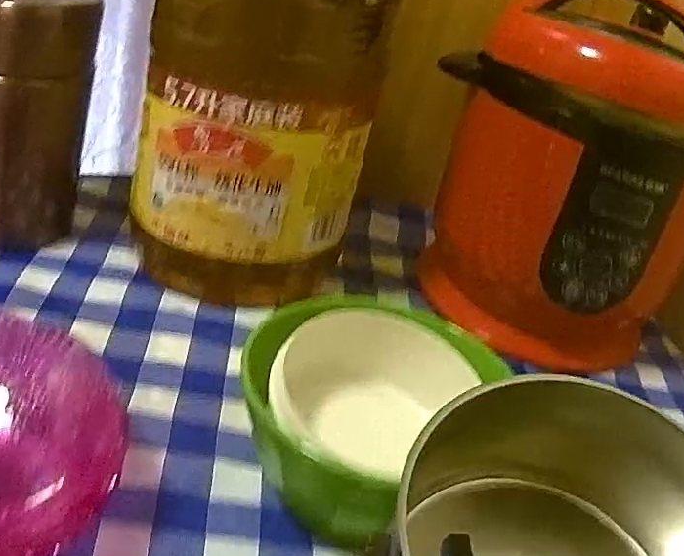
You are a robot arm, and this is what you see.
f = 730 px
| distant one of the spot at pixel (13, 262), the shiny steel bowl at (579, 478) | spot at pixel (13, 262) |
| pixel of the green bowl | (325, 478) |
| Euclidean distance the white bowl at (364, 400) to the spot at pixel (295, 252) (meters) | 0.144 |
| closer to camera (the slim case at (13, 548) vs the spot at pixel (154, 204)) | not found |
